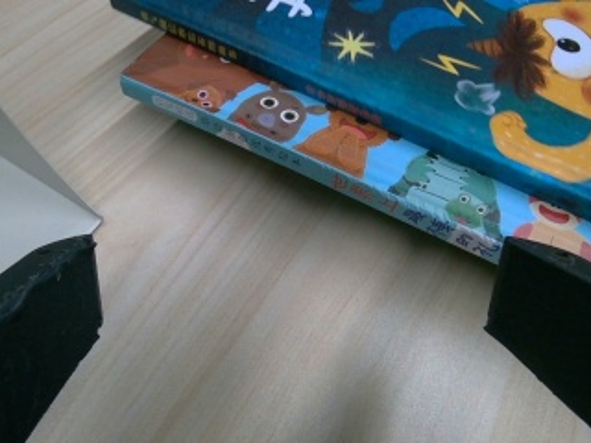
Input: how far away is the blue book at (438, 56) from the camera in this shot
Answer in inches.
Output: The depth is 6 inches.
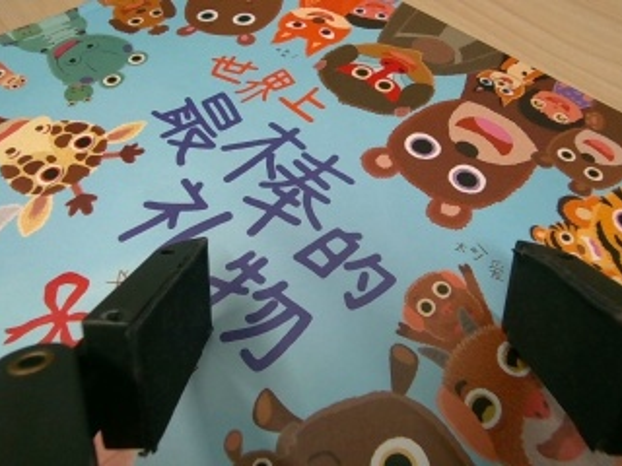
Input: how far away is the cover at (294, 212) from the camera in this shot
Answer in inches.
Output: The depth is 5 inches.
